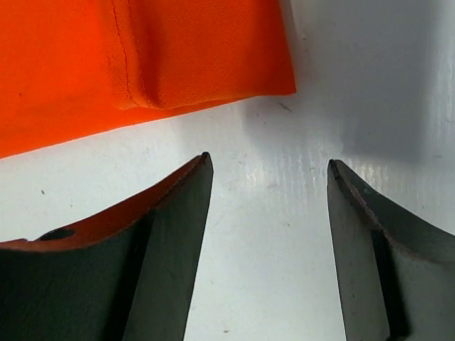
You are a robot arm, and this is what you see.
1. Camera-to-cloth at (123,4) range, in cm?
15.3
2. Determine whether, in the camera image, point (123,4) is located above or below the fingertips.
above
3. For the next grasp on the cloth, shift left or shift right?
left
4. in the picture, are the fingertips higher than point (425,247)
yes
